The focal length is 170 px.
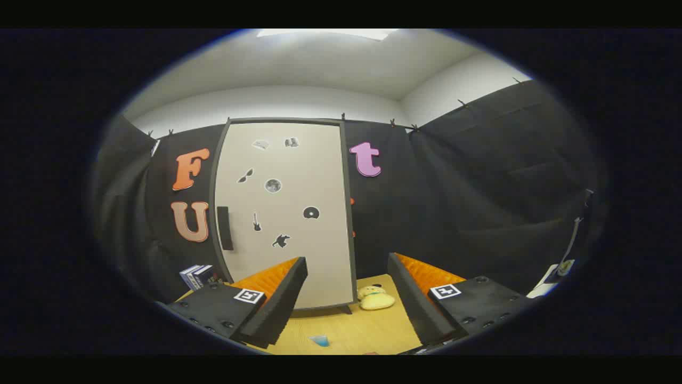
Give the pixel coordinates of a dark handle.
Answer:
[224, 228]

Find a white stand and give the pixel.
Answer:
(543, 289)

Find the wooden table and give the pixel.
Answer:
(362,330)

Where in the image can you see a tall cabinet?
(287, 213)

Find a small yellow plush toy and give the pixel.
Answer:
(375, 297)

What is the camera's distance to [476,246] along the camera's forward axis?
2.653ft

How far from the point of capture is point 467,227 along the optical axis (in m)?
0.892

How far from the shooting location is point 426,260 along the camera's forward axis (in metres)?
1.119
